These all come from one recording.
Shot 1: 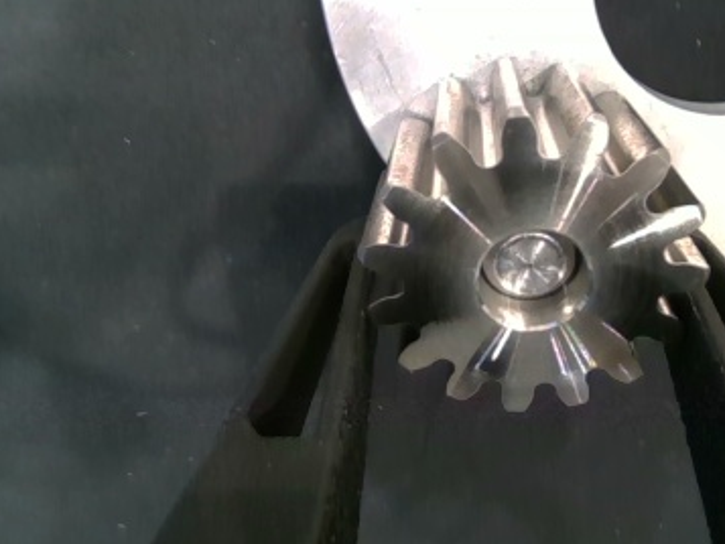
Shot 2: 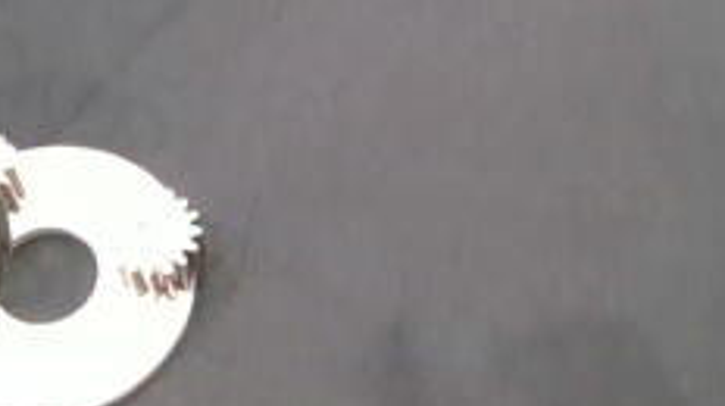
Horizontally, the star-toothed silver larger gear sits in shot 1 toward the right.
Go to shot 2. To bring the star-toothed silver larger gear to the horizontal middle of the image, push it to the right.
